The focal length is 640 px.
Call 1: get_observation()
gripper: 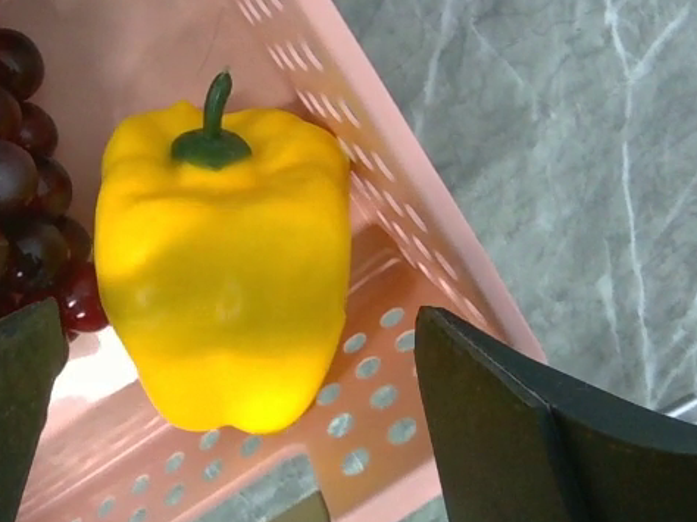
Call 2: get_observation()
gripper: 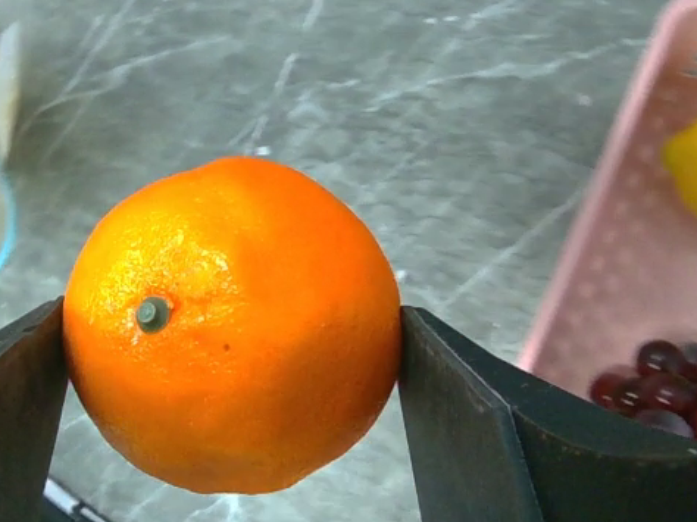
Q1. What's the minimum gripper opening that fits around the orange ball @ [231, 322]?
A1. Around 6.9 centimetres.

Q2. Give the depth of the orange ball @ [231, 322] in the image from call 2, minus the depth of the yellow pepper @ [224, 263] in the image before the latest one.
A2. -3.8 centimetres.

